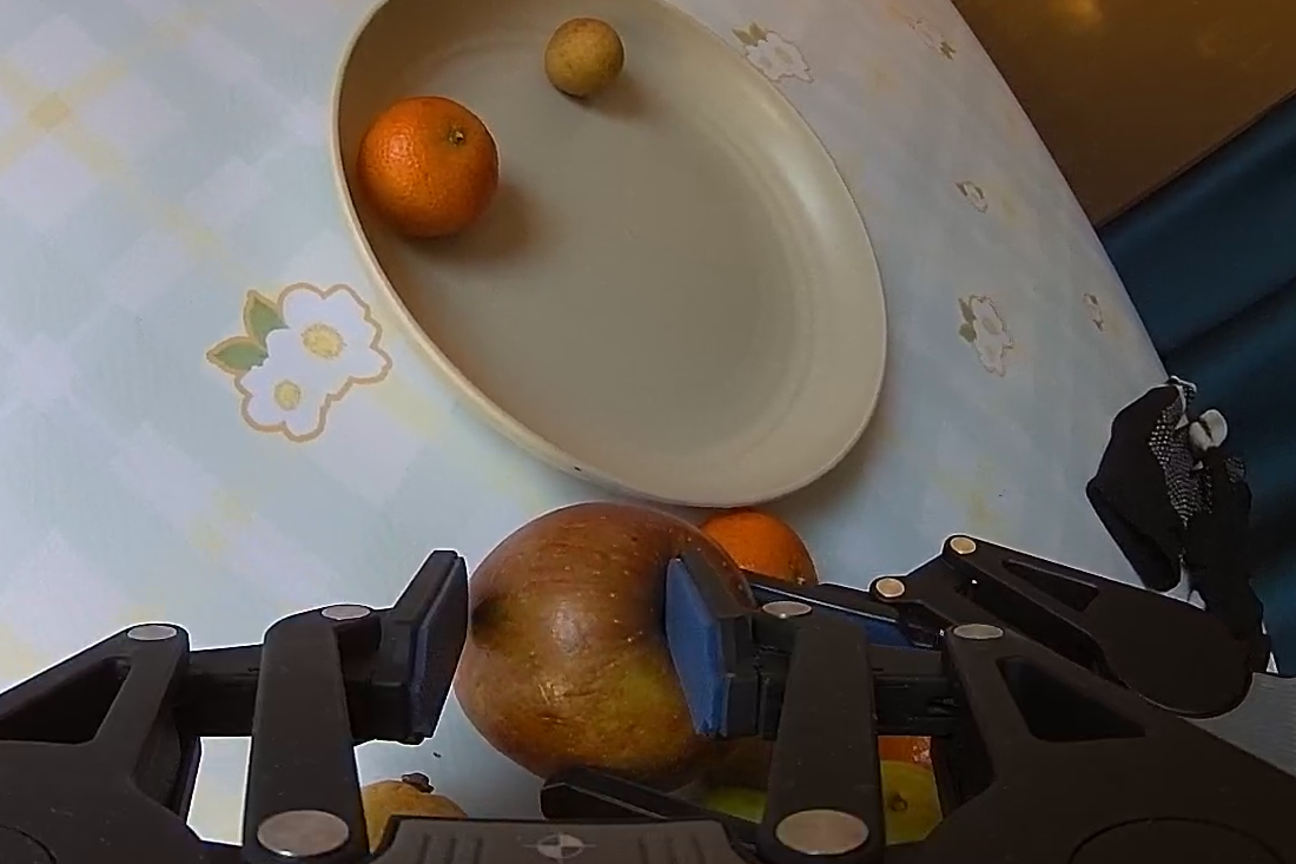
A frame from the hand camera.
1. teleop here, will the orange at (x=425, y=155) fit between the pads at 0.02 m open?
Nope
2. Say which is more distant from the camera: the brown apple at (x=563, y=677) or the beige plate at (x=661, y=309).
The beige plate
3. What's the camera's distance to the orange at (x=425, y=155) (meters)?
0.216 m
